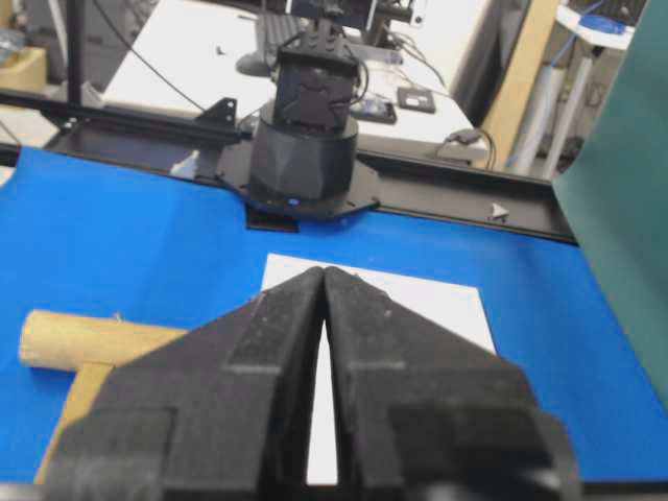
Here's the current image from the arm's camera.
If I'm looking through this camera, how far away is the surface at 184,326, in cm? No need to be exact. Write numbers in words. fifty-four centimetres
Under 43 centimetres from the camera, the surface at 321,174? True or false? false
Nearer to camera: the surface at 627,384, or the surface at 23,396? the surface at 23,396
